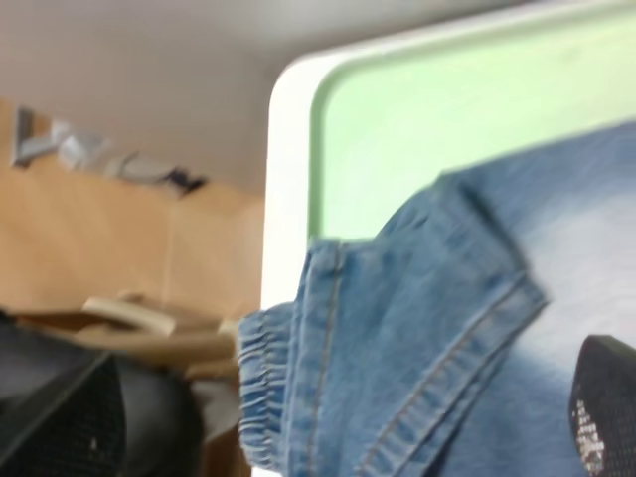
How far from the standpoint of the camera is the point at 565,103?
1.152ft

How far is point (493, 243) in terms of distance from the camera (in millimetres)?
326

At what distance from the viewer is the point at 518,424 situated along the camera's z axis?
1.064ft

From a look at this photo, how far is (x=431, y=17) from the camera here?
1.268 feet

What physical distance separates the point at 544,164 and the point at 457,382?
0.429 feet

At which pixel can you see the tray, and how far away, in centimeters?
(427, 119), 38.8 centimeters

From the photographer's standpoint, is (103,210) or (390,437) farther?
(103,210)

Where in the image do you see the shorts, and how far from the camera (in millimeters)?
[427,339], 329 millimeters

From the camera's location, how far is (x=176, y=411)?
0.691 metres

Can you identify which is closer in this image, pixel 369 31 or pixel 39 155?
pixel 369 31

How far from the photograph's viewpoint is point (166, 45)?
46.9 centimetres

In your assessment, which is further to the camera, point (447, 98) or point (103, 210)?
point (103, 210)

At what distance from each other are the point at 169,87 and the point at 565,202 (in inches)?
15.04

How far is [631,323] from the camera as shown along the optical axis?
0.309 metres

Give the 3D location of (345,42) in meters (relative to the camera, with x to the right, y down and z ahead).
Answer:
(0.020, -0.137, 0.426)

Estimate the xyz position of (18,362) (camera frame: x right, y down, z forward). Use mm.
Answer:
(-356, 149, 731)

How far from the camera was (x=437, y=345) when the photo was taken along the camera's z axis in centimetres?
33.2

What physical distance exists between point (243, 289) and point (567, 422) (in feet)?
3.297

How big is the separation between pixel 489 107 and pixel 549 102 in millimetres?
34
